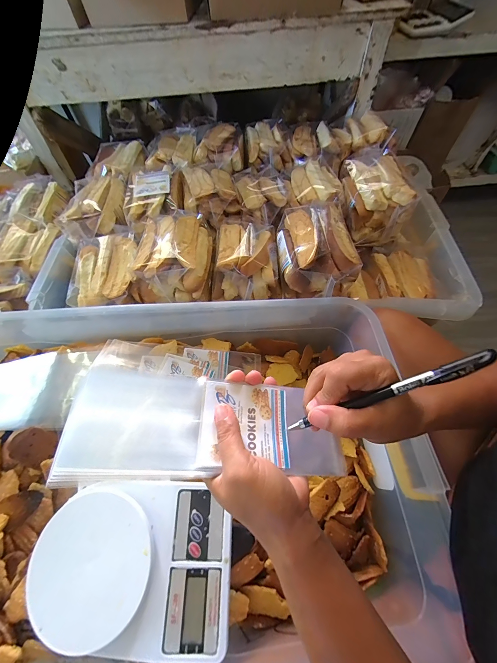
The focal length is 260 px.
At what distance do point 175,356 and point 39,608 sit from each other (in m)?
0.309

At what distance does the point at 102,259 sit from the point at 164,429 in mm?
383

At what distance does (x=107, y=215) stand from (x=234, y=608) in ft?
2.120

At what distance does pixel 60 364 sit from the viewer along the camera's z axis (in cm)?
41.3

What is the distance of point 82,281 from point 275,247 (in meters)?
0.347

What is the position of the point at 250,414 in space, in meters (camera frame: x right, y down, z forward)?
(0.002, 0.075, 0.241)

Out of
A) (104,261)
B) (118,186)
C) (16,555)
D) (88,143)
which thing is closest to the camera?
(16,555)

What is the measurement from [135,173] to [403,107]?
0.961 meters

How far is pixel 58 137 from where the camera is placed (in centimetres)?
70.8

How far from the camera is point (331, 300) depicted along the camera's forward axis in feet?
1.358

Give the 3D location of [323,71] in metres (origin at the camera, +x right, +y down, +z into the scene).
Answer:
(0.174, -0.605, 0.608)

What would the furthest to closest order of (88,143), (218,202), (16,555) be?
(88,143), (218,202), (16,555)

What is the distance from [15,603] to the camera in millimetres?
301

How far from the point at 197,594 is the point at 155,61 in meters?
0.938

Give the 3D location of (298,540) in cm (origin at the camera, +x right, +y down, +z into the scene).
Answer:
(3.6, 15.0, 19.1)

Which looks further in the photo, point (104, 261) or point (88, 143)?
point (88, 143)

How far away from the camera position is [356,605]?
195mm

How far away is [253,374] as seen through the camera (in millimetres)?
252

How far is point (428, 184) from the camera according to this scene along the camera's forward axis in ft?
2.946

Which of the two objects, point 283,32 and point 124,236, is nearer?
point 124,236

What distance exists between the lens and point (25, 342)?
1.525ft

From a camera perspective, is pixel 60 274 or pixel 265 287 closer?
pixel 265 287

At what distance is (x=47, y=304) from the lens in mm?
507
